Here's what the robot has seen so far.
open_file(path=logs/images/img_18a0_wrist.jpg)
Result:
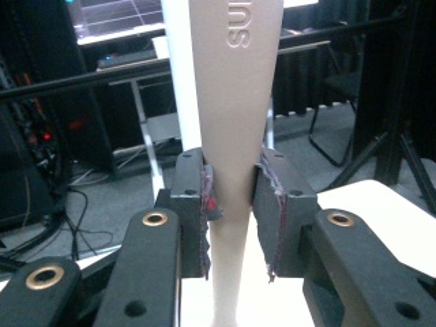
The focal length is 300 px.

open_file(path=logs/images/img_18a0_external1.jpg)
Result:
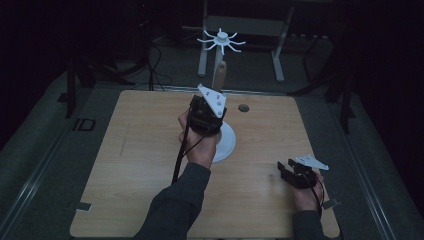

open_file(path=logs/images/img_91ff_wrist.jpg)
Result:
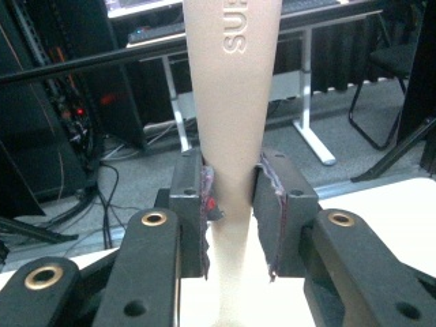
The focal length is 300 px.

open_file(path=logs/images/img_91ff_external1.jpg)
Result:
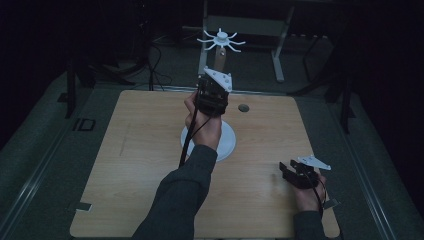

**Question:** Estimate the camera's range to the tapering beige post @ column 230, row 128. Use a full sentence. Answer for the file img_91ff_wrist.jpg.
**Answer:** The distance from the camera to the tapering beige post @ column 230, row 128 is 0.088 m.

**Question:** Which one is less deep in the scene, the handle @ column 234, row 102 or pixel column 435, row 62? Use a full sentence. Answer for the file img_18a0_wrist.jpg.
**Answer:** Weighing the handle @ column 234, row 102 against pixel column 435, row 62 for camera distance, the nearer is the handle @ column 234, row 102.

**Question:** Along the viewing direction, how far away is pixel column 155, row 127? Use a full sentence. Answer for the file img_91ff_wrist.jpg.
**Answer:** Pixel column 155, row 127 appears at a camera distance of 2.089 m.

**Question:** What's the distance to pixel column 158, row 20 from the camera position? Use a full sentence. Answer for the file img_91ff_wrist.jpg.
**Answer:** The range from the camera to pixel column 158, row 20 is 1.467 m.

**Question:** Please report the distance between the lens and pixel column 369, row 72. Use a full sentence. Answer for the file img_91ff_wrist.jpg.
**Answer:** Pixel column 369, row 72 is at a depth of 2.326 m.

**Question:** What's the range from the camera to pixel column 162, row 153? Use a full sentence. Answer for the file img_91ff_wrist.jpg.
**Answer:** In camera coordinates, pixel column 162, row 153 has a depth of 1.862 m.

